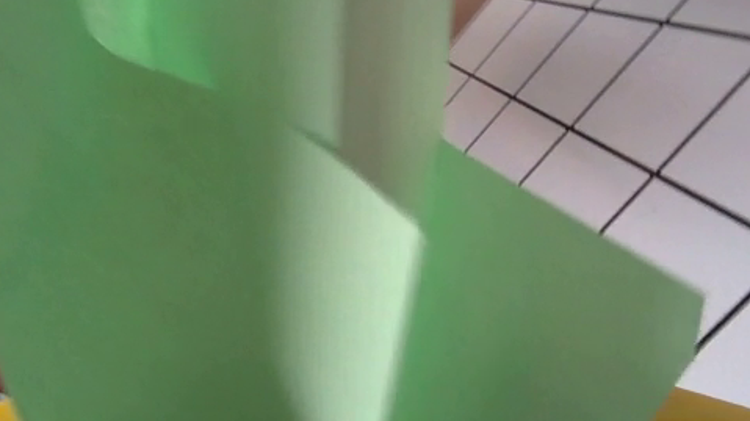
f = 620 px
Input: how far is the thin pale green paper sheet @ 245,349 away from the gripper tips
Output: 0.036 m
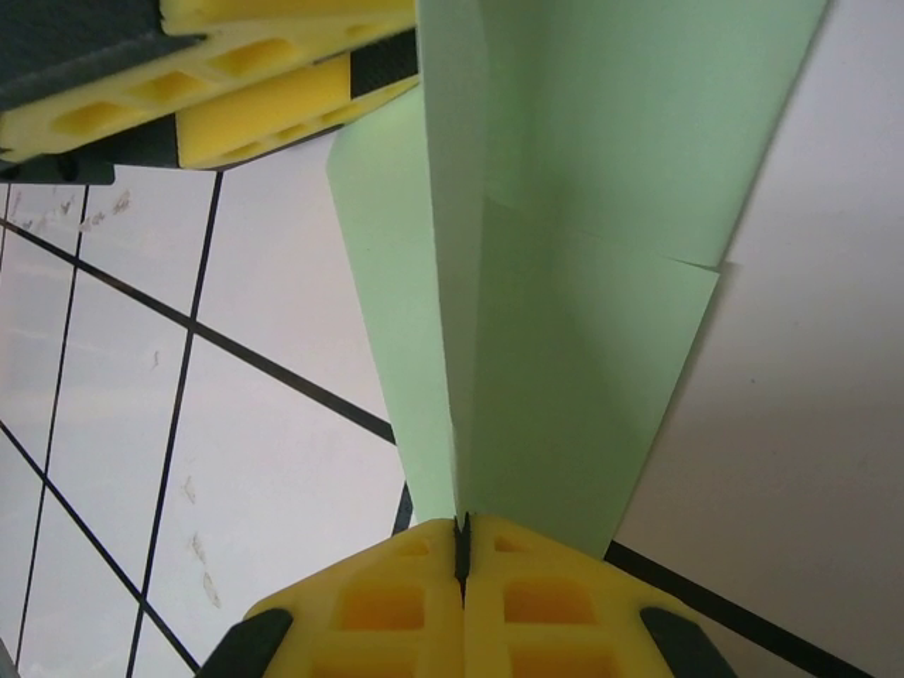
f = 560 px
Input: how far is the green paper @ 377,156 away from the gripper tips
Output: 0.087 m
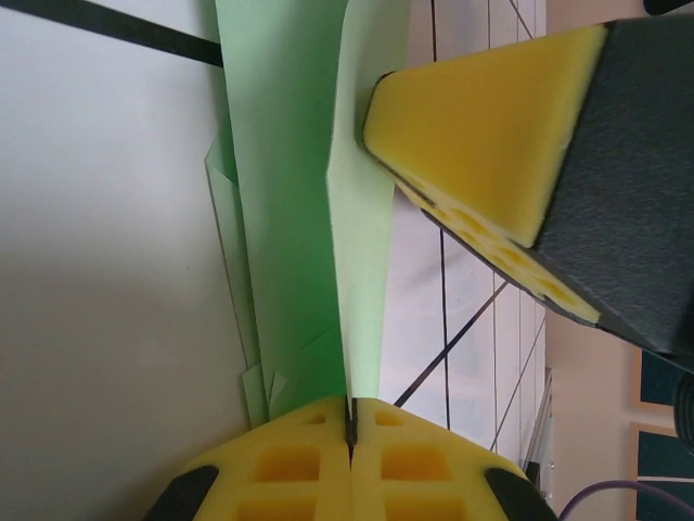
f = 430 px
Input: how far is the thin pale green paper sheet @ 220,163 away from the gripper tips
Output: 0.060 m
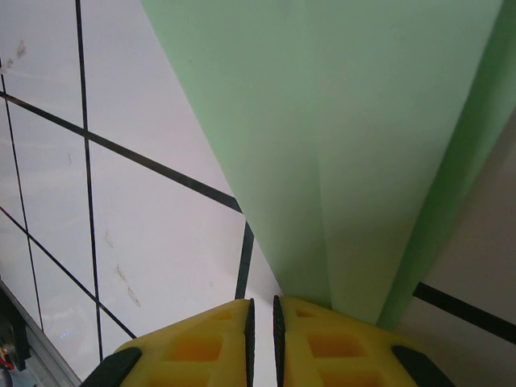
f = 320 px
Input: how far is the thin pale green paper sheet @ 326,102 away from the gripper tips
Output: 0.061 m
